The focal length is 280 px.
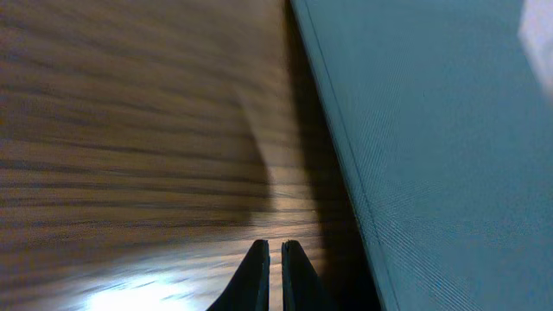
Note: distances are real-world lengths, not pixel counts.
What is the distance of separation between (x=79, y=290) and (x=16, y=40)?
6.7 centimetres

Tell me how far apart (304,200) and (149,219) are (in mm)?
62

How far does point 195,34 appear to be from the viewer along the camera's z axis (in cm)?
8.4

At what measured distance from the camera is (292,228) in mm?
121

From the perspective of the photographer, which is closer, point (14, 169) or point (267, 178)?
point (14, 169)

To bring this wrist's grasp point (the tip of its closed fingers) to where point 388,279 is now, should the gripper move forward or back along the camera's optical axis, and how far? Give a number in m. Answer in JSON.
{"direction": "forward", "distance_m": 0.020}

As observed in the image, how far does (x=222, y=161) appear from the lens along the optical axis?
0.318 feet

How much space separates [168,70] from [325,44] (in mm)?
57

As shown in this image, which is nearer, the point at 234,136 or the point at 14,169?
the point at 14,169

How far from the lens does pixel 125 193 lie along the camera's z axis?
0.269 ft

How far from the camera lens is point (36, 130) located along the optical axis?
0.068 m

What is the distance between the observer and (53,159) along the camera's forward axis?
0.071 metres

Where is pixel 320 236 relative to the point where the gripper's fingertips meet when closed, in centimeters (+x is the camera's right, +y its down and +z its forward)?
(2.0, 0.4, 3.6)

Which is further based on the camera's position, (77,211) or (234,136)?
(234,136)

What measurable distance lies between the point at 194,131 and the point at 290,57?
4.5 centimetres

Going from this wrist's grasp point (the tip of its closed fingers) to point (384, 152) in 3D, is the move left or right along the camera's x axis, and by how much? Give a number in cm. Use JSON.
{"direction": "right", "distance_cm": 4.7}

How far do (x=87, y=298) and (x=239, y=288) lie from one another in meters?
0.053

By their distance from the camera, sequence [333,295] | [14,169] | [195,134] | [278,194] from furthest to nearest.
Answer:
[333,295]
[278,194]
[195,134]
[14,169]

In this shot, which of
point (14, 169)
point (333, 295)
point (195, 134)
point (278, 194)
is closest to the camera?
point (14, 169)

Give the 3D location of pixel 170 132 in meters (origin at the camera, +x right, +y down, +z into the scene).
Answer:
(-0.033, -0.007, 0.086)

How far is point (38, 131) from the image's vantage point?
68mm

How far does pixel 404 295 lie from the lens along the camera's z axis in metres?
0.117

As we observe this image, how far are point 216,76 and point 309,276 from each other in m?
0.065

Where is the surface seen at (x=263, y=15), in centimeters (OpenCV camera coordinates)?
(-0.5, -4.8, 9.5)

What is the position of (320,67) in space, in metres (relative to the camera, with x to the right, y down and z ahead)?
(0.015, -0.033, 0.105)

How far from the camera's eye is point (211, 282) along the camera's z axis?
0.104 m

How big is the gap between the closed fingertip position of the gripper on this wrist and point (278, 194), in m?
0.025
